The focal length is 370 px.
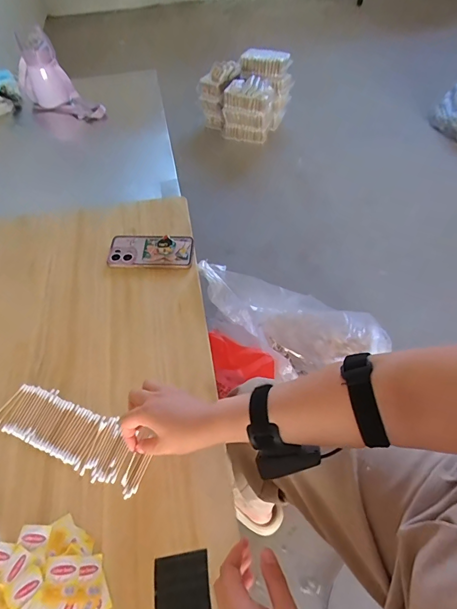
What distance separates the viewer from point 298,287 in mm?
2236

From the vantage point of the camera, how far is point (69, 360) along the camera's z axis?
59.3cm

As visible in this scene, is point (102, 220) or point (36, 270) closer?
point (36, 270)

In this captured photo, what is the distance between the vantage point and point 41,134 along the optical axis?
1.157m

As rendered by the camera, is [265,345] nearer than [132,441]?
No

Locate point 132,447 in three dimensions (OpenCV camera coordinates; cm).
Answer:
(-12.7, 18.8, 48.8)

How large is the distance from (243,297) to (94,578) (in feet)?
2.024

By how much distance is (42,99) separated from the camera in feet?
3.674

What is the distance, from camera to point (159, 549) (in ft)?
1.495

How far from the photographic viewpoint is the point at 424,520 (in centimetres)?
40.1

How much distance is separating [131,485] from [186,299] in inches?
12.08

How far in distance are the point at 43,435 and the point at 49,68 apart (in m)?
1.050

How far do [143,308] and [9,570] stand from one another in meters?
0.397

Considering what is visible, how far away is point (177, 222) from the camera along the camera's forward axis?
76.0 centimetres

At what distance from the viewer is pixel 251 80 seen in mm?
1549

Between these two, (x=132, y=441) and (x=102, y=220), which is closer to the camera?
(x=132, y=441)

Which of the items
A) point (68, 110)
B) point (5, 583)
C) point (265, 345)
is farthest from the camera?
point (68, 110)

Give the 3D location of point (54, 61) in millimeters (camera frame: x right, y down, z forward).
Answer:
(-500, -695, 1033)

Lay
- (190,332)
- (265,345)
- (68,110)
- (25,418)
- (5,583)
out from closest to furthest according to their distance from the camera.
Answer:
(5,583) < (25,418) < (190,332) < (265,345) < (68,110)

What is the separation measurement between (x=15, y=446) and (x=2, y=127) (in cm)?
104.6

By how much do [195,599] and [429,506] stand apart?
282 millimetres

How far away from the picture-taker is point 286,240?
209.9 centimetres

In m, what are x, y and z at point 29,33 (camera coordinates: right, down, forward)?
(-0.541, -0.736, 0.976)
